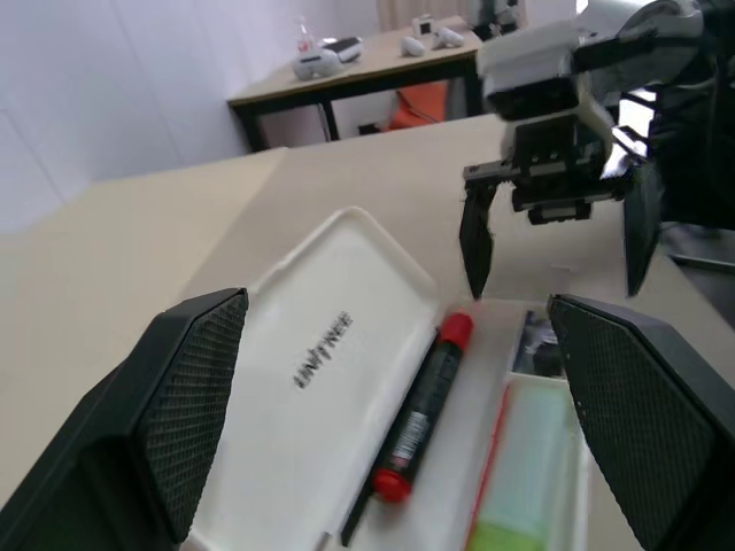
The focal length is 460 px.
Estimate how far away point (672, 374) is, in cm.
6.4
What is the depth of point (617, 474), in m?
0.075
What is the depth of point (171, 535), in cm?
6.7
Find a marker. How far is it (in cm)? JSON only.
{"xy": [394, 479], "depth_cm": 20.8}
